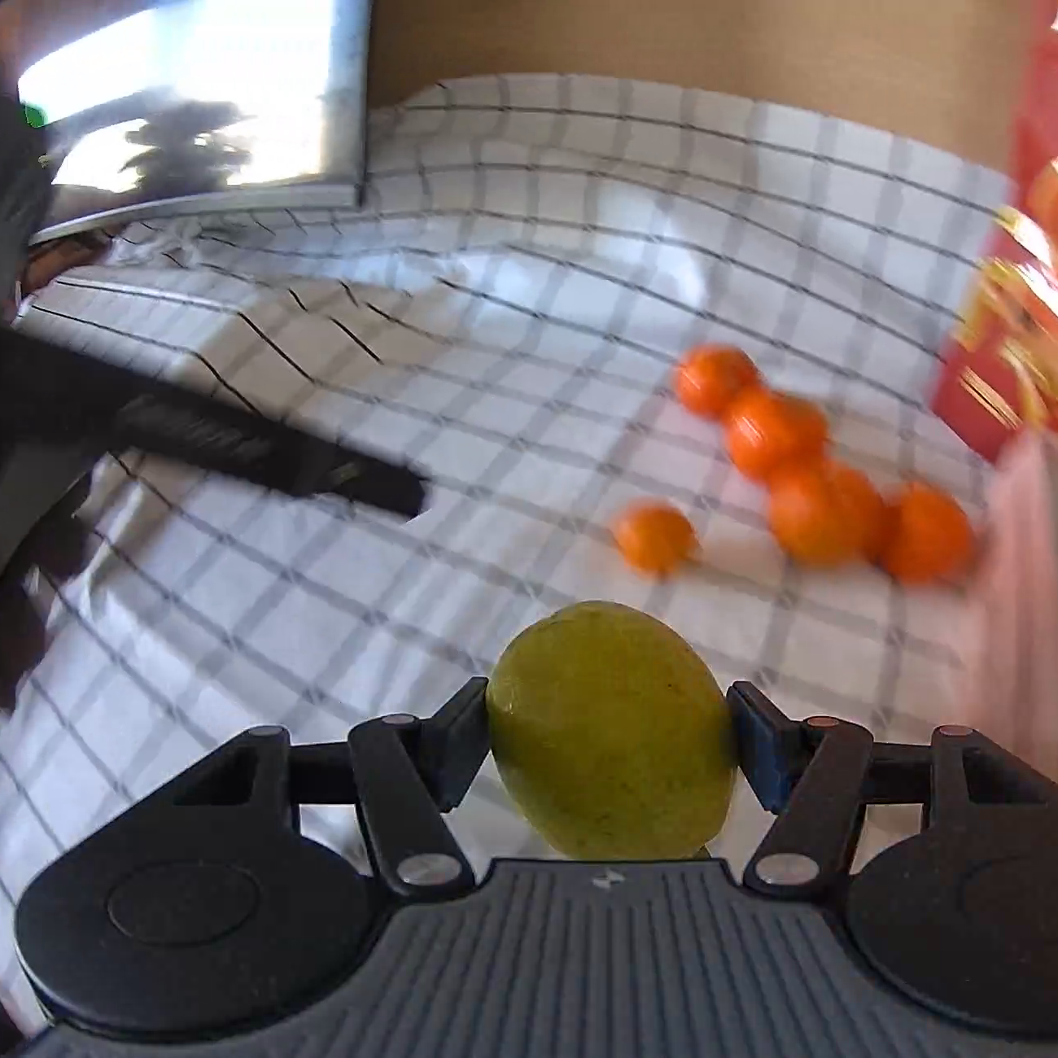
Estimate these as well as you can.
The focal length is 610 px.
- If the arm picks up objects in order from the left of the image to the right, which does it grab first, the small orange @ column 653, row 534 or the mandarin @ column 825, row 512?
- the small orange
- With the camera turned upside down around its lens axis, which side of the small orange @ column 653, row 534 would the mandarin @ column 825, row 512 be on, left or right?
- left
